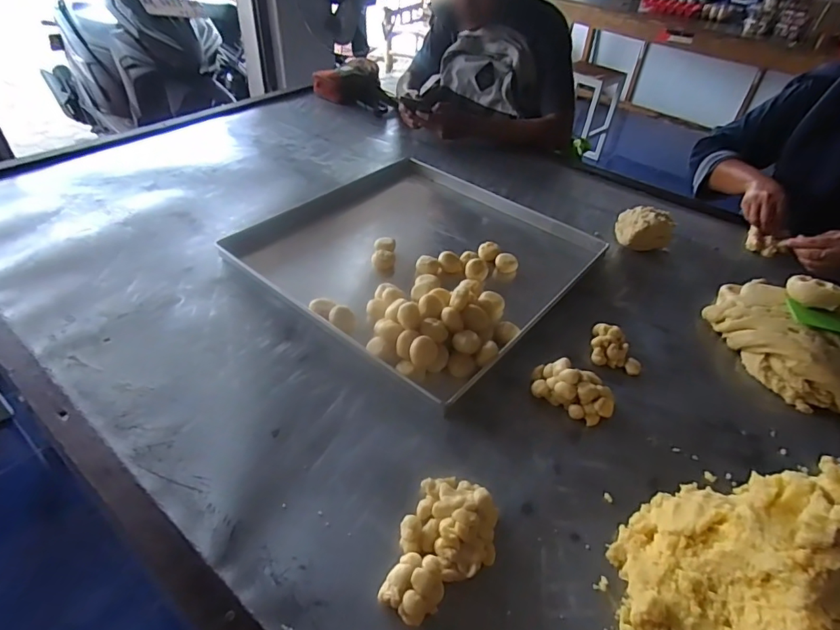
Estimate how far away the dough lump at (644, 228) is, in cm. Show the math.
Edge pixels: (614, 228), (674, 228)
Real span ≈ 11.8 cm
Apparent span = 674 - 614 = 60 px
Focal length ≈ 480 px
Distance = focal length * real span / apparent span = 480 * 11.8 / 60 = 94.4 cm
